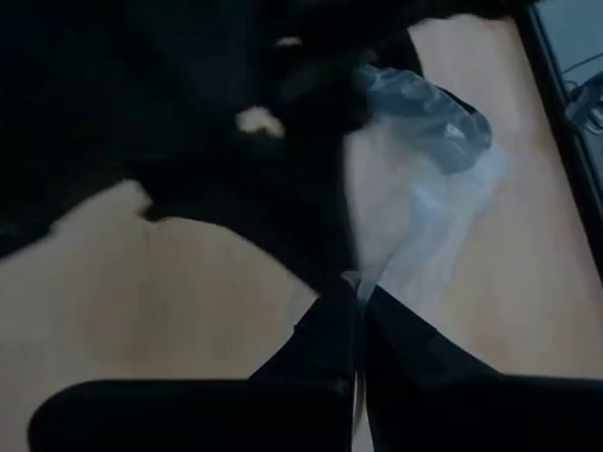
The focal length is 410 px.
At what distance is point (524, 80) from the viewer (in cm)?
43.8

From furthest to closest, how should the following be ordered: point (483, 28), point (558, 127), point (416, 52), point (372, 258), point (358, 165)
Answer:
point (483, 28), point (558, 127), point (416, 52), point (358, 165), point (372, 258)

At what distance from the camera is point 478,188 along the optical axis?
35.2 cm

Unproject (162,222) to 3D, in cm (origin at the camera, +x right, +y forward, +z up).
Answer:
(-8.4, 24.9, 0.2)

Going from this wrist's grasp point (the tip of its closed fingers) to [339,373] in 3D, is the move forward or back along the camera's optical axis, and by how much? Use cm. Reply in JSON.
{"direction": "back", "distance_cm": 4.9}

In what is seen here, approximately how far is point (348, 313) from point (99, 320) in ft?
0.603

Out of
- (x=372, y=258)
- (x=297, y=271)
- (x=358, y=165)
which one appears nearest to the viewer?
(x=297, y=271)

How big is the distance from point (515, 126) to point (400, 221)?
19.4 centimetres

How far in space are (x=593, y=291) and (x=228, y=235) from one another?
0.325 meters

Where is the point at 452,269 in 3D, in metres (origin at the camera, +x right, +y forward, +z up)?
(0.117, 0.311, -0.033)

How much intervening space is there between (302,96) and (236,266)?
0.522 feet

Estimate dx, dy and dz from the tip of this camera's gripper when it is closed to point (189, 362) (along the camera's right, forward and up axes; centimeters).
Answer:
(-7.5, 11.8, -5.7)

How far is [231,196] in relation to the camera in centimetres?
12.6

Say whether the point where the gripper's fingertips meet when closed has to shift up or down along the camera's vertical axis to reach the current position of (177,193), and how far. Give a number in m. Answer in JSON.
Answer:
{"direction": "up", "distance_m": 0.029}

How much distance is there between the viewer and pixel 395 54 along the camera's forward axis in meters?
0.349

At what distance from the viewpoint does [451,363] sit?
0.202 feet

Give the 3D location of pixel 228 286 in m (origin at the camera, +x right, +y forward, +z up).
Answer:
(-0.045, 0.249, -0.037)

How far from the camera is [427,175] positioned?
33.9 cm

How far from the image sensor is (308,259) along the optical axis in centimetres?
13.7

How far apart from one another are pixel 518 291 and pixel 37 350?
0.331 metres

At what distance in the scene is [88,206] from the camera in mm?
240

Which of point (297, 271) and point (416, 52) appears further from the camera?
point (416, 52)

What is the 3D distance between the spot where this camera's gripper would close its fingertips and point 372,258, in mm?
186

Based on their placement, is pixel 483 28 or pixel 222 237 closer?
pixel 222 237

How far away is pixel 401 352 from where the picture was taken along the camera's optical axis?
0.066 metres

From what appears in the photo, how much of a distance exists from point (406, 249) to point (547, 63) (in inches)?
11.95

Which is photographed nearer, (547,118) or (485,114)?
(485,114)
